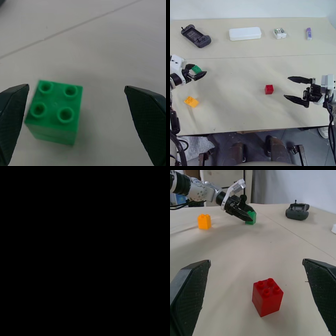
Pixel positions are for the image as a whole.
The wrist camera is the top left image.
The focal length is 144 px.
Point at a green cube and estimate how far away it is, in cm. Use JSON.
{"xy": [55, 111], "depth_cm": 8.9}
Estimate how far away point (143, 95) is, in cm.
7.9
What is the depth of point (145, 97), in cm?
7.7
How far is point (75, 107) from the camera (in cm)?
9.0
